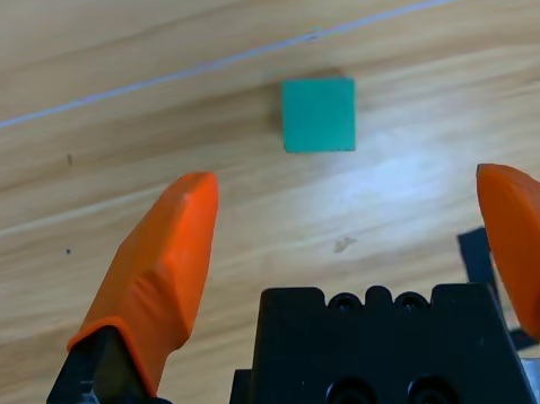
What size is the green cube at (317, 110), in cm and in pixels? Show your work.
True span ≈ 4.0 cm
Edge pixels: (317, 79), (319, 151)
Span in pixels = √((319 − 317)² + (151 − 79)²) = 72 px
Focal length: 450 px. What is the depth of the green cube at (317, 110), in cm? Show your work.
Depth = focal length × true span ÷ span in pixels = 450 × 4.0 ÷ 72 = 25.0 cm
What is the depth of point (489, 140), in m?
0.294
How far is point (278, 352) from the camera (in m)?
0.069
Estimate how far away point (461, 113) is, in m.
0.290
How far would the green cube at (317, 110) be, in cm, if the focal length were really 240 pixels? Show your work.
Depth = focal length × true span ÷ span in pixels = 240 × 4.0 ÷ 72 = 13.3 cm
